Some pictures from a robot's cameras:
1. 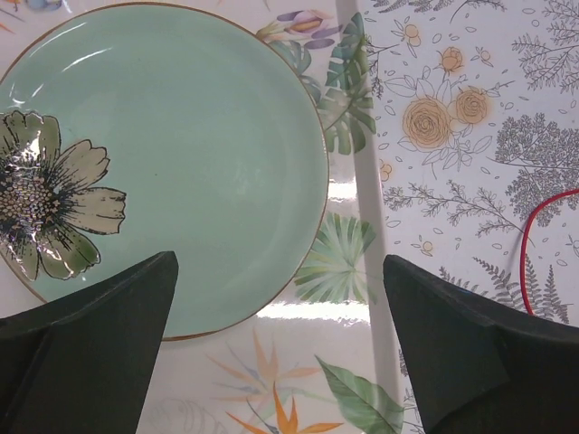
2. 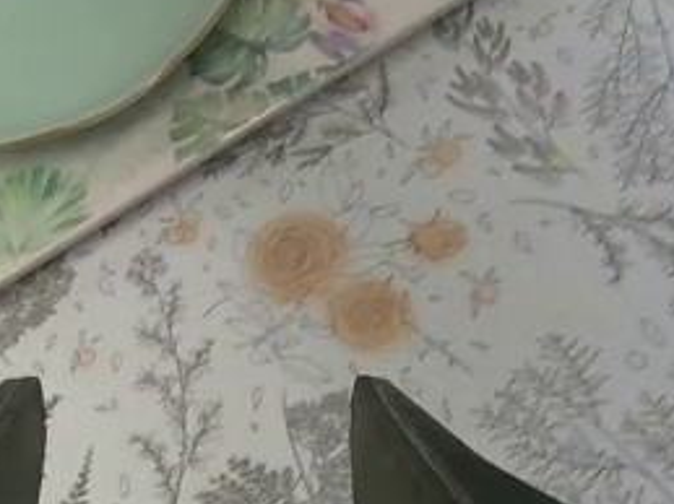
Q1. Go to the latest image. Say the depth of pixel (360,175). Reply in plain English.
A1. Maybe 41.5 cm.

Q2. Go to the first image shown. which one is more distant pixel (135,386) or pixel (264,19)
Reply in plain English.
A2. That's pixel (264,19).

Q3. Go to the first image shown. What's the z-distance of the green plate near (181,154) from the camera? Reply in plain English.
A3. I'd estimate 22.1 cm.

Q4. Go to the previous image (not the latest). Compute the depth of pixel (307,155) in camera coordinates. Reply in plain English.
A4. The depth is 22.5 cm.

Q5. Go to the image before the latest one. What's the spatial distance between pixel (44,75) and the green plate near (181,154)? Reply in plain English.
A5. approx 8.7 cm

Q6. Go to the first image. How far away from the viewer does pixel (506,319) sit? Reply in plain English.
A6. Approximately 8.0 cm.

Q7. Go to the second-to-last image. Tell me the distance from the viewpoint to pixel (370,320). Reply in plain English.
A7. Depth: 25.0 cm.

